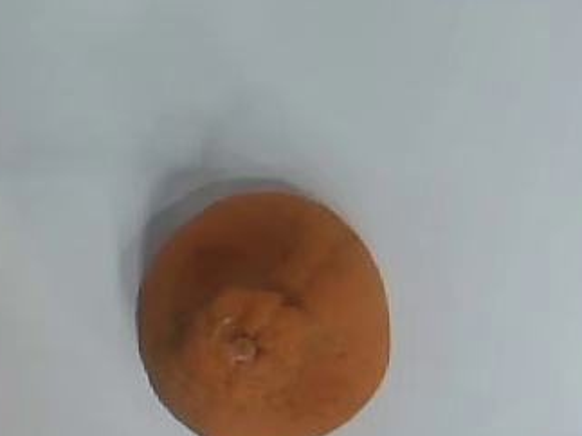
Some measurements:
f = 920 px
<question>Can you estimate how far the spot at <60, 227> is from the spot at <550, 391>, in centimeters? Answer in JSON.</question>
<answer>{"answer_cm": 18.0}</answer>
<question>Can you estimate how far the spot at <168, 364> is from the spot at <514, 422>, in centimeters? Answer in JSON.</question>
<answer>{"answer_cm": 12.2}</answer>
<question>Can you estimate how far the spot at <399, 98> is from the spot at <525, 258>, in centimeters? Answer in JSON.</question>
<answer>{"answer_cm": 6.9}</answer>
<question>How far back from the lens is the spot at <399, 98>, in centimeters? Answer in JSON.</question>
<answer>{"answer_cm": 32.2}</answer>
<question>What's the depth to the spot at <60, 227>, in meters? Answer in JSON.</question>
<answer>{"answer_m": 0.332}</answer>
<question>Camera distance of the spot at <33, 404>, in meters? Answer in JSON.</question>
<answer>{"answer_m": 0.333}</answer>
